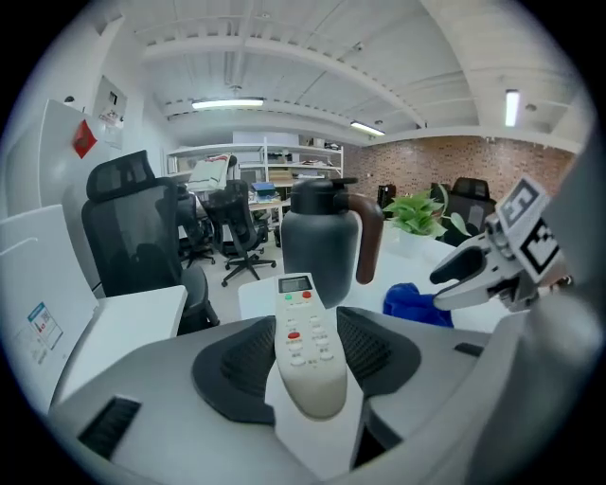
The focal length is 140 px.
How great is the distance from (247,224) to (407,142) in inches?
191.01

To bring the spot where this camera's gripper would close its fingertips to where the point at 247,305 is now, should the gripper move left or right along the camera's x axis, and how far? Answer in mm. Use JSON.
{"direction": "left", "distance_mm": 122}

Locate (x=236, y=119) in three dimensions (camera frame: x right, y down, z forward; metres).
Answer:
(-1.543, -2.687, 2.452)

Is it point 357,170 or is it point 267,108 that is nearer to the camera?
point 267,108

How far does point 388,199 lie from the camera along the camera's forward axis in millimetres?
3976

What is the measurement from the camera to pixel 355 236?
21.4cm

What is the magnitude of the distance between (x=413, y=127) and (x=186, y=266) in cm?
622.7

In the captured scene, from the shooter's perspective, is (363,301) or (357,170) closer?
(363,301)

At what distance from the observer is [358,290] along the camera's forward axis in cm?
29.2

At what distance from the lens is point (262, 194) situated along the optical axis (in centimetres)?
228.7

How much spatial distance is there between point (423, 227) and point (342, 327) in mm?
446

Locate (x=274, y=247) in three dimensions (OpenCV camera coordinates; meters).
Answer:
(-0.520, 0.132, 2.346)

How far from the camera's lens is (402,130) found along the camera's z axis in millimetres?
3252

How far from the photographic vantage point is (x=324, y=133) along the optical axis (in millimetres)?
3447

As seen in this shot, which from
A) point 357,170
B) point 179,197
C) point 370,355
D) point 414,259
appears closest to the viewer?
point 370,355

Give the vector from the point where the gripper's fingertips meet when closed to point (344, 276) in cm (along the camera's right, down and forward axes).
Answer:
(5.5, 0.6, 11.5)

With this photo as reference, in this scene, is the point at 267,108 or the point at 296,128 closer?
the point at 267,108

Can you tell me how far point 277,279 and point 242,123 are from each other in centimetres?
385.9

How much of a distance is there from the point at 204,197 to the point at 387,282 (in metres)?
1.418

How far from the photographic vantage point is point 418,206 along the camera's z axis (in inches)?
14.60

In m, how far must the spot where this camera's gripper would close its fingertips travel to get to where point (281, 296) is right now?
0.028

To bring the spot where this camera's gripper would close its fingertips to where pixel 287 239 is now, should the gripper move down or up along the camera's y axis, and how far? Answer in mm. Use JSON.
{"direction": "up", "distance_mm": 54}

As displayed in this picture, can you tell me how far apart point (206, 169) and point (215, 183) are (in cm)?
17.2

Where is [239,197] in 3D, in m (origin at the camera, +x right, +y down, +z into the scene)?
(-0.557, -0.357, 1.116)

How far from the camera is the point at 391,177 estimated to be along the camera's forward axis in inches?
154.06

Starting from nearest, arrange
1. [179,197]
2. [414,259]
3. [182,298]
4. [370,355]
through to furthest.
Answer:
1. [370,355]
2. [182,298]
3. [414,259]
4. [179,197]

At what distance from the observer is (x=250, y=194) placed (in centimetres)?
232.6
